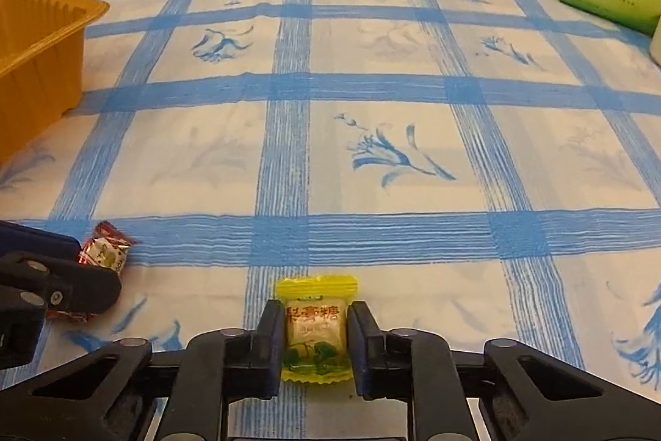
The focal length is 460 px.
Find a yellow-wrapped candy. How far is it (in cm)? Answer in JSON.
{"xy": [315, 303], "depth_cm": 14.2}
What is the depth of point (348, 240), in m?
0.200
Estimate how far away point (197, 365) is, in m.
0.080
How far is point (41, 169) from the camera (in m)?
0.238
